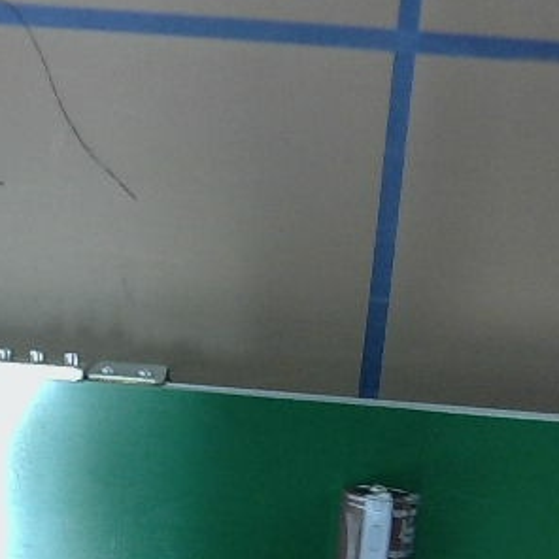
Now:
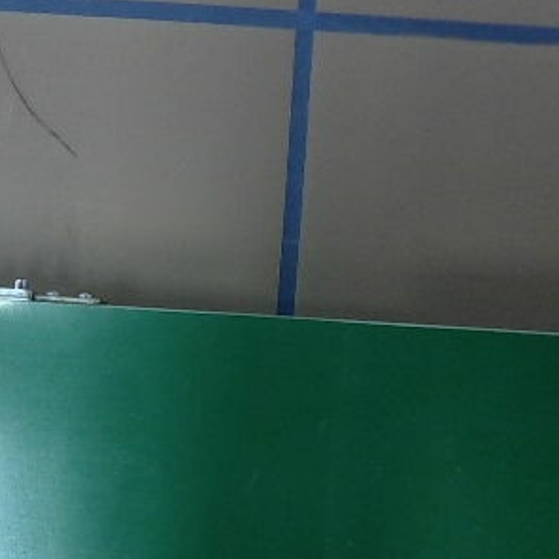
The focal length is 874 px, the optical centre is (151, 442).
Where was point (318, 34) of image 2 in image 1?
[419, 58]
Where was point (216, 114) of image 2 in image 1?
[296, 150]
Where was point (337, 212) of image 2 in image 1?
[434, 266]
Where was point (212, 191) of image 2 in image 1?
[289, 240]
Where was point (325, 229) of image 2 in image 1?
[420, 285]
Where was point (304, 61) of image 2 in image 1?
[403, 89]
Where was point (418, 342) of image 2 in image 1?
[534, 437]
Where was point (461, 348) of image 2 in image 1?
out of view
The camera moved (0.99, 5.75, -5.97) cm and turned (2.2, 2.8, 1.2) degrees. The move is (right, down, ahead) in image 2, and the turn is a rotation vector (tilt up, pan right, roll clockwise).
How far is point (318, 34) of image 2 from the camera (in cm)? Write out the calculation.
In image 1: (419, 58)
Lens distortion: small
Without the rotation = (419, 58) rotated by (-2.2, -2.8, -1.2) degrees = (362, 97)
Shift in y = 97 - 34 = 63 px
Pixels from centre = 97 - 442 = -345 px
Depth = (focal length * move down - pixels from centre * move ahead) / shift = (874 * 5.75 - (-345) * (-5.97)) / 63 = (5025.5 - 2059.65) / 63 = 2965.85 / 63 = 47.1 cm
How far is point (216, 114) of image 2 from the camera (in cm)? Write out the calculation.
In image 1: (296, 150)
Lens distortion: small
Without the rotation = (296, 150) rotated by (-2.2, -2.8, -1.2) degrees = (245, 186)
Shift in y = 186 - 114 = 72 px
Pixels from centre = 186 - 442 = -256 px
Depth = (focal length * move down - pixels from centre * move ahead) / shift = (874 * 5.75 - (-256) * (-5.97)) / 72 = (5025.5 - 1528.32) / 72 = 3497.18 / 72 = 48.6 cm
